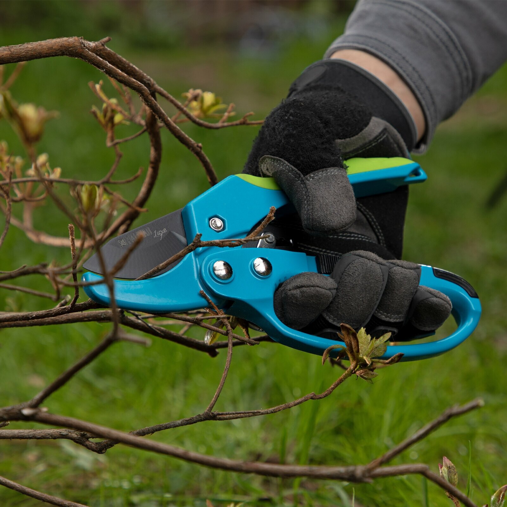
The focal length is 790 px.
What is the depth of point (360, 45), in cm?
52.0
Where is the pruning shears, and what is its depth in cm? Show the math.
Pixel: (256, 260)
Edges: (92, 257), (472, 288)
Span in pixels = √((472 − 92)² + (288 − 257)²) = 381 px
Actual span ≈ 19.5 cm
Distance = focal length × actual span ÷ span in pixels = 790 × 19.5 ÷ 381 = 40.4 cm
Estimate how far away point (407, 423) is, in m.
0.589
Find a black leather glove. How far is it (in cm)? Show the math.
Pixel: (334, 212)
Edges: (314, 64), (369, 331)
Span in pixels = √((369 − 314)² + (331 − 64)²) = 273 px
Actual span ≈ 14.4 cm
Distance = focal length × actual span ÷ span in pixels = 790 × 14.4 ÷ 273 = 41.7 cm
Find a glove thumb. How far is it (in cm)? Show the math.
Pixel: (315, 195)
Edges: (262, 157), (353, 222)
Span in pixels = √((353 − 262)² + (222 − 157)²) = 112 px
Actual span ≈ 5.7 cm
Distance = focal length × actual span ÷ span in pixels = 790 × 5.7 ÷ 112 = 40.2 cm
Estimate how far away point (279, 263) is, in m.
0.416
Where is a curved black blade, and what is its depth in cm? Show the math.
Pixel: (148, 249)
Edges: (89, 270), (184, 229)
Span in pixels = √((184 − 89)² + (270 − 229)²) = 103 px
Actual span ≈ 5.2 cm
Distance = focal length × actual span ÷ span in pixels = 790 × 5.2 ÷ 103 = 39.9 cm
